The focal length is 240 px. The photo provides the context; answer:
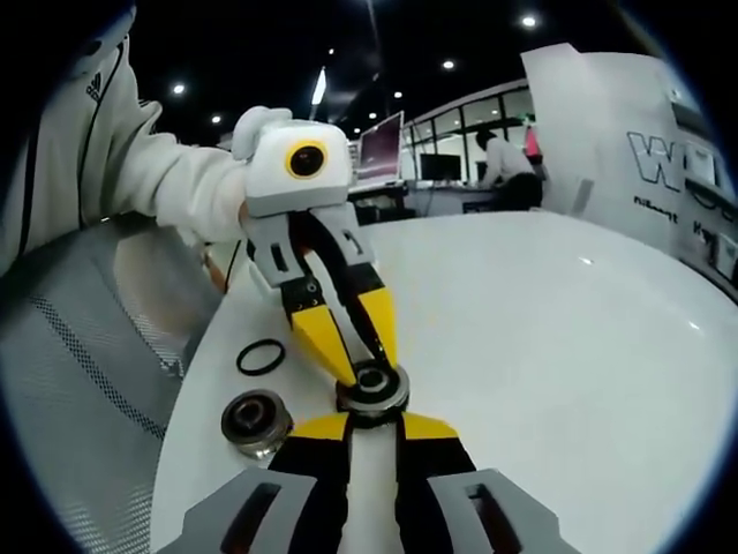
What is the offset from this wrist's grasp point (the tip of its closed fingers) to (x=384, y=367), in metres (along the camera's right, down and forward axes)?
(0.003, -0.020, 0.009)

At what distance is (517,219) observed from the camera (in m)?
0.644

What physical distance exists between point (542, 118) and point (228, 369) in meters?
2.814

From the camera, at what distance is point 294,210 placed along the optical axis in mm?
162

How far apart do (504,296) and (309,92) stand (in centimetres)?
431.4

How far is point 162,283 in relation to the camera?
0.728 ft

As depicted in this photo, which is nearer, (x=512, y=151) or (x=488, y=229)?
(x=488, y=229)

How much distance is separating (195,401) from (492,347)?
0.769 ft

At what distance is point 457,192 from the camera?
2017 millimetres

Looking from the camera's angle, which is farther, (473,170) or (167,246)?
(473,170)

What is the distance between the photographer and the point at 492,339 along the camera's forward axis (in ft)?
0.577

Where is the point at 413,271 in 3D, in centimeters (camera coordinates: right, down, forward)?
(5.5, -3.0, 31.9)

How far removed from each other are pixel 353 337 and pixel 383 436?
0.097m

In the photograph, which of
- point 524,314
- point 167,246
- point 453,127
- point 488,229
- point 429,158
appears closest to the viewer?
point 524,314

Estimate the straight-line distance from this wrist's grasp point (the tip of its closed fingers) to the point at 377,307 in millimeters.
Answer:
56

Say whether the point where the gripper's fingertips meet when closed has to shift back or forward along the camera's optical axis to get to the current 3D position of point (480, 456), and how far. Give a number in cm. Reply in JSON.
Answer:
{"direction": "back", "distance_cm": 3.1}

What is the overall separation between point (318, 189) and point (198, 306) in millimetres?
254

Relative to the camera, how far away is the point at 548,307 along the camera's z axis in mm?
203

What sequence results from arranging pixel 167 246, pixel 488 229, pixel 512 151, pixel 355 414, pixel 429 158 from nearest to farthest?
pixel 355 414, pixel 167 246, pixel 488 229, pixel 512 151, pixel 429 158

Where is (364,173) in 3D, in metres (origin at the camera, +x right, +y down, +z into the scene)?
(-0.027, -0.483, 0.887)

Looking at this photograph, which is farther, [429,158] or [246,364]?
[429,158]

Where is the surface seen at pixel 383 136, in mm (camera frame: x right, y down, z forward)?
(40, -549, 718)

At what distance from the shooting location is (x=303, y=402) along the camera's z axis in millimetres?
142

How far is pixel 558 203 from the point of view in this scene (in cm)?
166.5

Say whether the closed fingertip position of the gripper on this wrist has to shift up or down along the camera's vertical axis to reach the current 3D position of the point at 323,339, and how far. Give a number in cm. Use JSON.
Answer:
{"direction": "up", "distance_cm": 3.9}

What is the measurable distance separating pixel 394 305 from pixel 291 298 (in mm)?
133

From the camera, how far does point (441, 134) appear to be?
12.785ft
